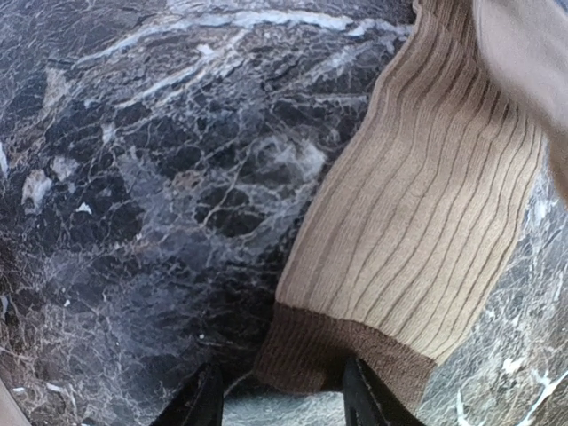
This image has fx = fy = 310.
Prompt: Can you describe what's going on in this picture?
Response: A ribbed tan sock with a darker brown band at one end lies on a dark marble surface with pale veins. Two dark gripper fingertips reach in from the bottom edge, near the brown end of the sock. Something pale and blurry pokes into the top right corner.

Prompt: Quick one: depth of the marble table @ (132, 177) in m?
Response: 0.085 meters

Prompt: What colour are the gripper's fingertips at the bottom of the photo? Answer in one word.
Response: Black

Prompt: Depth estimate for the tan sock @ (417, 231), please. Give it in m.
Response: 0.089 meters

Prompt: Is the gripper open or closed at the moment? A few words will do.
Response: It's open.

